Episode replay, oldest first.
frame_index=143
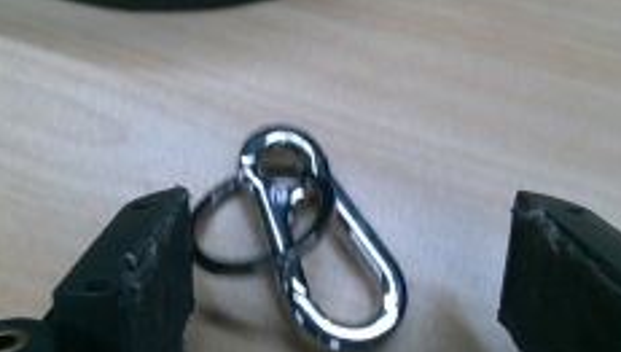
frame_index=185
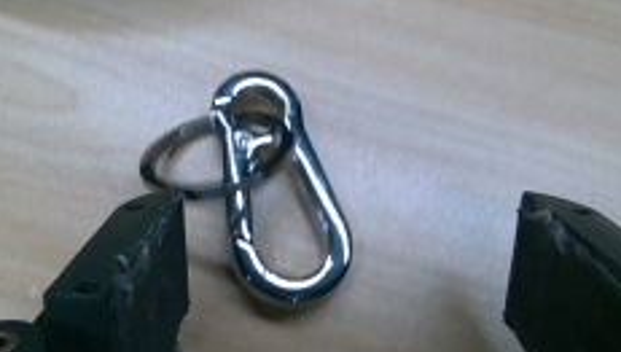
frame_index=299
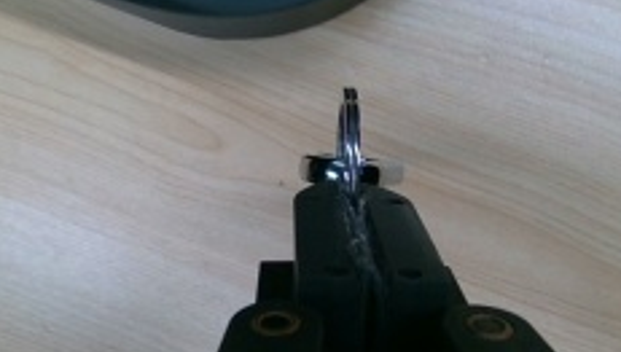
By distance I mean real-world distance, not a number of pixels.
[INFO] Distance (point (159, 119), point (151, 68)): 1.7 centimeters
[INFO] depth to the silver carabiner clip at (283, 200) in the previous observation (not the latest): 11.9 centimeters
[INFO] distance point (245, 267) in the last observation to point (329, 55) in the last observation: 7.7 centimeters
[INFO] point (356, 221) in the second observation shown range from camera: 11.8 centimeters
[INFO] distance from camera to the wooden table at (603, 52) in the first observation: 14.8 centimeters
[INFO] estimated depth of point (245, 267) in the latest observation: 19.8 centimeters
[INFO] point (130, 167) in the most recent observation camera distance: 20.1 centimeters
